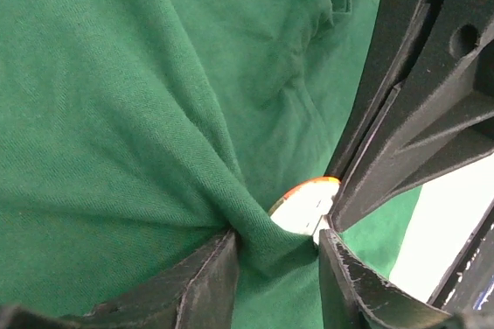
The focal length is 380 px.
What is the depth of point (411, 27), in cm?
12.5
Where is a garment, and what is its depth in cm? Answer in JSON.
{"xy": [98, 119], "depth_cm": 14.0}
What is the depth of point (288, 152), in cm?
21.4
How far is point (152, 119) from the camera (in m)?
0.142
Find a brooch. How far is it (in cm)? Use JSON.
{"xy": [307, 207], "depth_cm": 14.2}
